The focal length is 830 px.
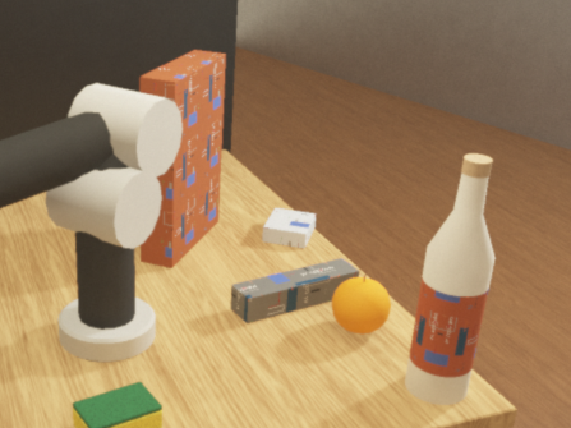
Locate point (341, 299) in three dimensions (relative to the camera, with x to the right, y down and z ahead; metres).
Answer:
(0.075, 0.115, 1.112)

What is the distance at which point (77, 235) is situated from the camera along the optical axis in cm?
99.7

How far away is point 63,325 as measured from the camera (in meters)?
1.035

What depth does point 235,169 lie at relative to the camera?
1.691 m

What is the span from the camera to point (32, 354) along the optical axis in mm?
1029

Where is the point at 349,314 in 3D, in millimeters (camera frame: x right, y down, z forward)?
(85, 135, 1104)

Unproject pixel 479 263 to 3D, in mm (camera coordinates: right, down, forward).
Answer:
(215, 56, 933)

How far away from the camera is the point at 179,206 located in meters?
1.254

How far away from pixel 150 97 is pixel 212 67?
0.324 meters

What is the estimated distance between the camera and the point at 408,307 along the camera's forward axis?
2516 millimetres

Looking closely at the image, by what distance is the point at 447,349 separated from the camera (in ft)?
3.193

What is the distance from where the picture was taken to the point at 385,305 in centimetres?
111.2

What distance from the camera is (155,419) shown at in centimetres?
90.4
